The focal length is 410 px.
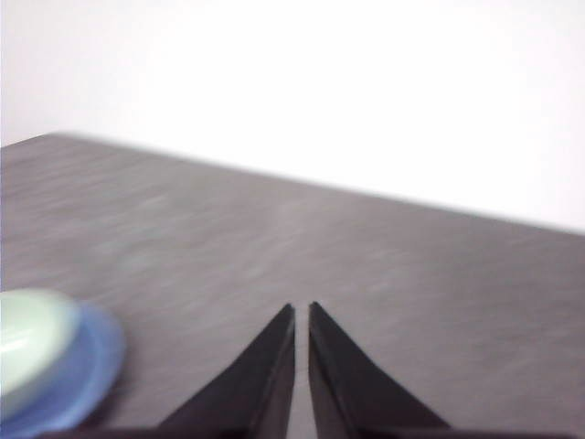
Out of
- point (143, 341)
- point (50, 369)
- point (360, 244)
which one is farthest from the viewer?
point (360, 244)

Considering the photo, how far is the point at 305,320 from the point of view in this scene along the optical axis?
47.0cm

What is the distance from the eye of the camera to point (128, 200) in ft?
2.28

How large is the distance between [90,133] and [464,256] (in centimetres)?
83.5

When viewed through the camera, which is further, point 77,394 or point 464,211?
point 464,211

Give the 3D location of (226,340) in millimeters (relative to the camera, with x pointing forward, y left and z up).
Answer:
(437, 78, -130)

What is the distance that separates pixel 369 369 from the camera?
8.4 centimetres

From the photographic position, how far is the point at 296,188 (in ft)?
2.55

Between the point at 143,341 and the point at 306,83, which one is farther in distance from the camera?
the point at 306,83

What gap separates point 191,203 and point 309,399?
41.9 centimetres

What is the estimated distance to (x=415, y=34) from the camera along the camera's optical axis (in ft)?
2.08

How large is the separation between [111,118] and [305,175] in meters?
0.46

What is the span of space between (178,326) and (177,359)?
0.05 metres

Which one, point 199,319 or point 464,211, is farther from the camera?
point 464,211

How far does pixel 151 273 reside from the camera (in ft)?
1.73

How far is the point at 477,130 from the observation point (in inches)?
26.29

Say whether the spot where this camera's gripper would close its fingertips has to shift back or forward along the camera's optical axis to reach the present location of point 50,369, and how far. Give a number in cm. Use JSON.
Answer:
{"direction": "forward", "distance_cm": 21.3}

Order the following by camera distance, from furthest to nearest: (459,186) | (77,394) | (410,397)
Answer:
1. (459,186)
2. (77,394)
3. (410,397)

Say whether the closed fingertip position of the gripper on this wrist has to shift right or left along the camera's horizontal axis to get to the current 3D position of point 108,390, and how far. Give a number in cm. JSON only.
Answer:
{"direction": "left", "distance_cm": 17.5}

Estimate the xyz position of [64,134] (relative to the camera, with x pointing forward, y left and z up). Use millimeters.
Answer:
(947, 538, 191)

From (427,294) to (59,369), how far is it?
1.336 feet

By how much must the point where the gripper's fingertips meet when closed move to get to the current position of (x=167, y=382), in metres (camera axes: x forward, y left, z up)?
(0.263, 0.124, -0.124)

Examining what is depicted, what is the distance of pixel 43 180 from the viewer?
0.74 meters

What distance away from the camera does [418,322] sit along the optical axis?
0.48 m

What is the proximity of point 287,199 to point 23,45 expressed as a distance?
700mm

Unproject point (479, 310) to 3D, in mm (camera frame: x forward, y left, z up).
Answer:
(505, -219, -113)

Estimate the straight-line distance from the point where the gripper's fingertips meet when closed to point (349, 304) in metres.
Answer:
0.39
